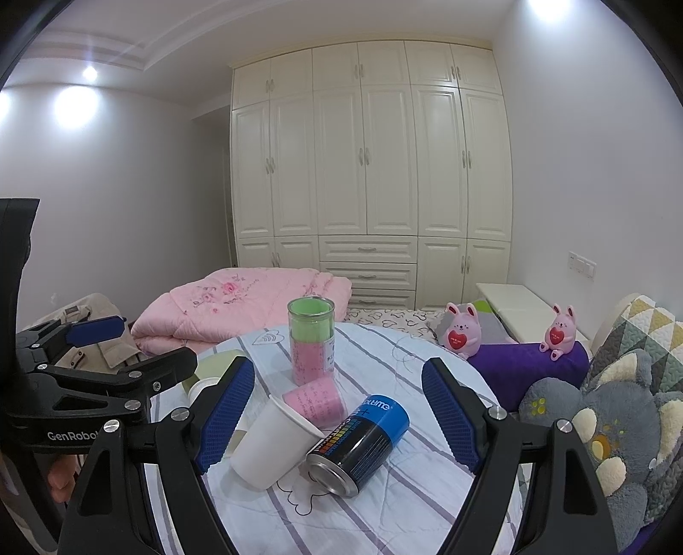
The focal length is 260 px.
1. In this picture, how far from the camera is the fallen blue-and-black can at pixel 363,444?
0.7 feet
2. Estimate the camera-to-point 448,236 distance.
6.3 feet
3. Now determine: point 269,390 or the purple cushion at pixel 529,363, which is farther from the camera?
the purple cushion at pixel 529,363
